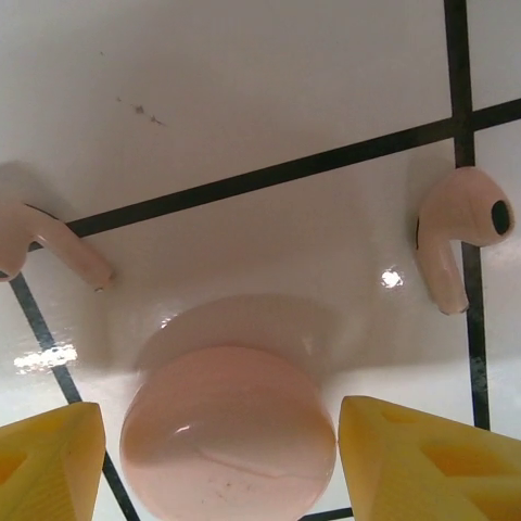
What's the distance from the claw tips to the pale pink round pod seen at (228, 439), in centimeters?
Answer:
0.6
